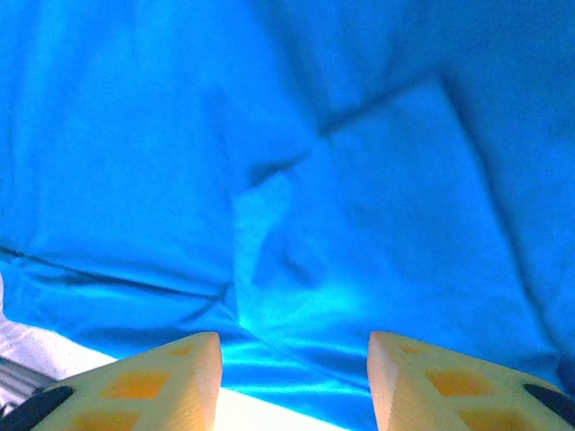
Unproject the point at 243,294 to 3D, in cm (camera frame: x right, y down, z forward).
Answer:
(-3.0, 5.1, 23.6)

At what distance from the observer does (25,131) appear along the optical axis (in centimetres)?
34.3

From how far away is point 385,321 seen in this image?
197 millimetres

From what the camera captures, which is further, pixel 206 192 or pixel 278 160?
pixel 206 192

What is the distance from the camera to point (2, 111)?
357 mm

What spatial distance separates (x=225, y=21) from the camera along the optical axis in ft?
0.65

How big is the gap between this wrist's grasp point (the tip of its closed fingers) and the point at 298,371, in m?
0.16

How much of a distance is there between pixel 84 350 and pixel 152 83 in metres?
0.34

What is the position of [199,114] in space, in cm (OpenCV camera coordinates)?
(-5.8, -6.7, 22.6)

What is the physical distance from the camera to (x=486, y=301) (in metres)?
0.17

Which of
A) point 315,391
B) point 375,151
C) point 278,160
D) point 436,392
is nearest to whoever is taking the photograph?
point 436,392

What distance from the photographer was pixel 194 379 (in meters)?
0.07

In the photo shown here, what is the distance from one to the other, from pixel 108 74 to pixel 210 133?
106mm

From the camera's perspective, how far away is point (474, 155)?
0.15 meters

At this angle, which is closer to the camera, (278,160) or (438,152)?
(438,152)

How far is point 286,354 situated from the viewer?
240 millimetres

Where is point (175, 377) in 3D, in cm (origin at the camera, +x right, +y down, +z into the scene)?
(-2.2, 3.1, 6.7)

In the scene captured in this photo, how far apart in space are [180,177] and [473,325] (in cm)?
20.3

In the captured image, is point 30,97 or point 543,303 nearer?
point 543,303

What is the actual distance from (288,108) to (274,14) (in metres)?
0.05

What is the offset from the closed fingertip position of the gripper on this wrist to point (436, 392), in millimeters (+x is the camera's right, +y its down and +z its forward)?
(25, -4, -31)

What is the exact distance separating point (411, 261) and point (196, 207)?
5.84 inches

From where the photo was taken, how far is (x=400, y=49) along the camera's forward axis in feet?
0.52

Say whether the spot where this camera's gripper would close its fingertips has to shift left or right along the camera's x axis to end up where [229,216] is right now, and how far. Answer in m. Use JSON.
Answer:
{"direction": "left", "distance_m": 0.041}

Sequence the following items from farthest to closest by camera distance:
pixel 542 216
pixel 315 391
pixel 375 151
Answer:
pixel 315 391 > pixel 375 151 > pixel 542 216

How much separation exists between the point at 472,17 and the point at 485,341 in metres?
0.15

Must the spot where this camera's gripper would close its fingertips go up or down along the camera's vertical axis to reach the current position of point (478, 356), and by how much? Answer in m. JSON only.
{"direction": "down", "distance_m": 0.035}
